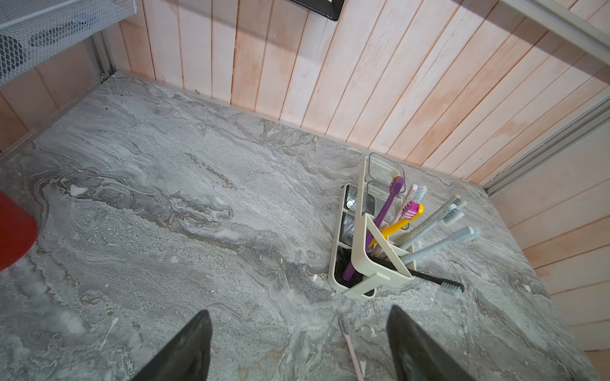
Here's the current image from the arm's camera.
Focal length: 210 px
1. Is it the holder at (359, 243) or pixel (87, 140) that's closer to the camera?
The holder at (359, 243)
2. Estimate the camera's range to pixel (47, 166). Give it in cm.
32.5 centimeters
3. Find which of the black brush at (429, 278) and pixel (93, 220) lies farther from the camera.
Pixel (93, 220)
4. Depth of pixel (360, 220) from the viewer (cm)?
32.2 centimeters
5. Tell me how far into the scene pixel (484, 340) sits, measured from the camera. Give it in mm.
389 millimeters
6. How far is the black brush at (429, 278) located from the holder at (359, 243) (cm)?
8.9 centimeters
